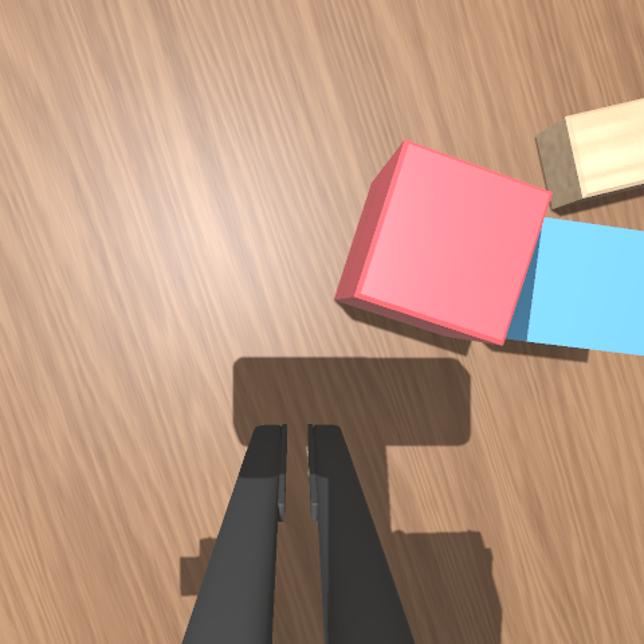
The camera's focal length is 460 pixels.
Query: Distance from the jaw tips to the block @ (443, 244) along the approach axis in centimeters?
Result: The block @ (443, 244): 1.0 cm.
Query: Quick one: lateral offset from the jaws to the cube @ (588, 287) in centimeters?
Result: Something like 7.8 cm to the right.
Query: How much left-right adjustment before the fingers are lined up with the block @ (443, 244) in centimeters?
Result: About 3.6 cm to the right, I think.
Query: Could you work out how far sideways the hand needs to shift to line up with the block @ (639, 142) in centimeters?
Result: Maybe 10.4 cm to the right.
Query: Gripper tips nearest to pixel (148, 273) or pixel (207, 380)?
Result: pixel (207, 380)
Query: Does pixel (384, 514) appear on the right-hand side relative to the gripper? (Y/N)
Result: Y.
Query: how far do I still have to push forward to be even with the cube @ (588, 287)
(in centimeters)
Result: 1.6 cm from the fingertips.
